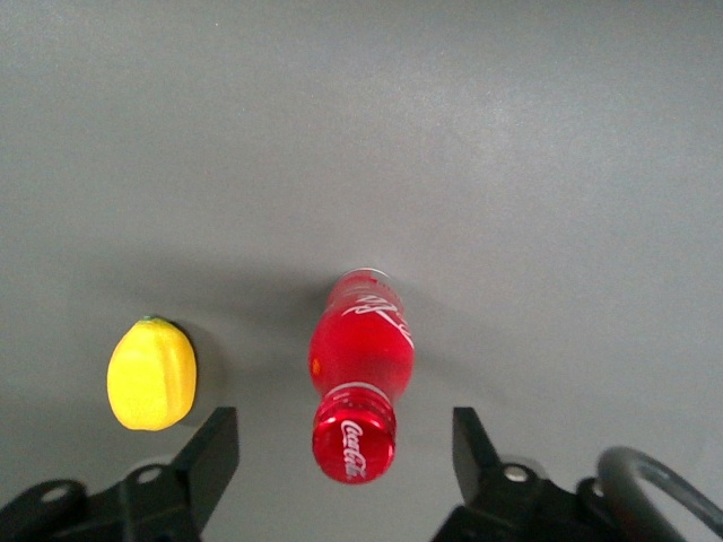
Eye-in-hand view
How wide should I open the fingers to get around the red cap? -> around 2.4 cm
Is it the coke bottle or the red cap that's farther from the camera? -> the coke bottle
